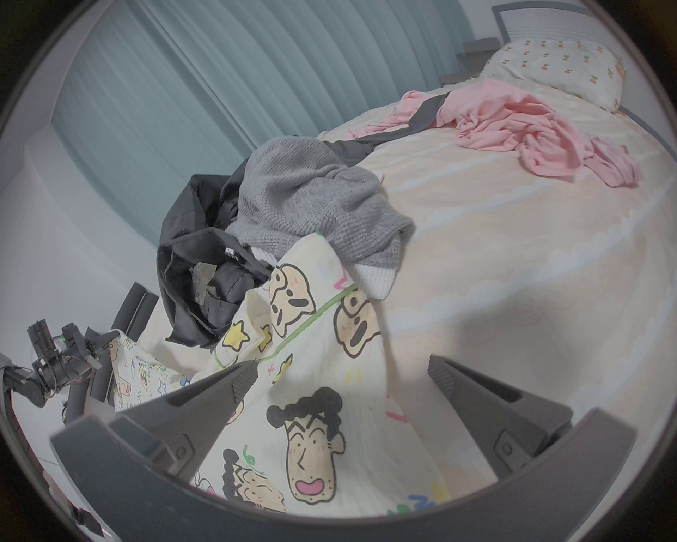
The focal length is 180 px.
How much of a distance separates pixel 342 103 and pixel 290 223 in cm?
122.4

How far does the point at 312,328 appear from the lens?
3.71 inches

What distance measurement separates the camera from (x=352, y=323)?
91mm

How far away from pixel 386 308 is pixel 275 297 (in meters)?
0.07

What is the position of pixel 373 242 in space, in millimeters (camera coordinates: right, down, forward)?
(23, -18, 117)

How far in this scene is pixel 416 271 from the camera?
123 mm

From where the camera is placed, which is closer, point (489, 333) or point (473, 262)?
point (489, 333)

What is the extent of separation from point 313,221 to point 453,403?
133 millimetres

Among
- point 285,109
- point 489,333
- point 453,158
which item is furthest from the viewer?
point 285,109

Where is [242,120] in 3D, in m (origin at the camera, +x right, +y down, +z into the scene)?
(-0.604, -0.956, 0.869)

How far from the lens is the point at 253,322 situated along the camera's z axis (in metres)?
0.12

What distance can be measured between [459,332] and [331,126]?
1.30m

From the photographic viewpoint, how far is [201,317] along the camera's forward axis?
155mm

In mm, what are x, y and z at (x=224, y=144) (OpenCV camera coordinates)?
(-782, -871, 975)

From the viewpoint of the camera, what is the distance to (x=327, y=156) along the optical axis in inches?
8.46

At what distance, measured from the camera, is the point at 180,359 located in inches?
7.91

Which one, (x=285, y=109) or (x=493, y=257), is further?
(x=285, y=109)

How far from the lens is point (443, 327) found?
0.09 metres

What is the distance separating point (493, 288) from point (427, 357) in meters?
0.06

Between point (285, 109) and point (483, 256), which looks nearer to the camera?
point (483, 256)

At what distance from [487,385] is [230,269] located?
0.22 m

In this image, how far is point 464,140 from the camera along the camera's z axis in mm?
183

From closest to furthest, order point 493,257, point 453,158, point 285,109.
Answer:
point 493,257 < point 453,158 < point 285,109
